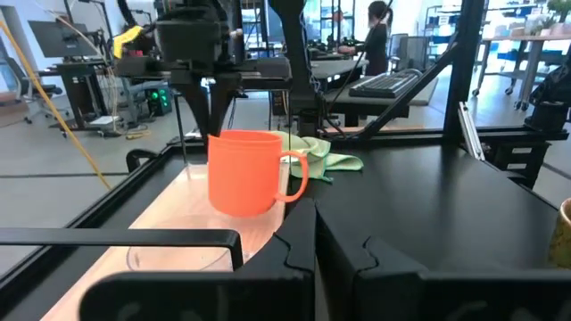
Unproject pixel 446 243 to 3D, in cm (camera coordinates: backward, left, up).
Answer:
(-37.0, -20.4, -10.4)

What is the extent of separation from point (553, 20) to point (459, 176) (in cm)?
406.3

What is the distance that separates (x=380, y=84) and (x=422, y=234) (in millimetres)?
738

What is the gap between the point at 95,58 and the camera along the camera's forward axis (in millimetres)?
3624

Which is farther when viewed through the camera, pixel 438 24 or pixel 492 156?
pixel 438 24

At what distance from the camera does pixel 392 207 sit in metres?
0.456

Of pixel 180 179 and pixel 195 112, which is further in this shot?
pixel 180 179

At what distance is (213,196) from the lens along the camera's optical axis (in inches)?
12.75

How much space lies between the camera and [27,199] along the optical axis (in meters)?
2.239

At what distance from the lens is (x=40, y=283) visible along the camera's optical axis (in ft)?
1.126

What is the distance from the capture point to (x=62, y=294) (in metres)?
0.325

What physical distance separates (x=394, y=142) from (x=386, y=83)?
388mm

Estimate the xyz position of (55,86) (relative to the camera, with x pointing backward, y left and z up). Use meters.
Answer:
(-3.728, 3.028, 1.000)

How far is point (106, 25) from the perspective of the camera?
362.2 cm

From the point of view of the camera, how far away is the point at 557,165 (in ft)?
7.398

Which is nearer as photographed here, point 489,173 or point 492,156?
point 489,173

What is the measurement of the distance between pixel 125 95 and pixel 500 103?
15.449 feet
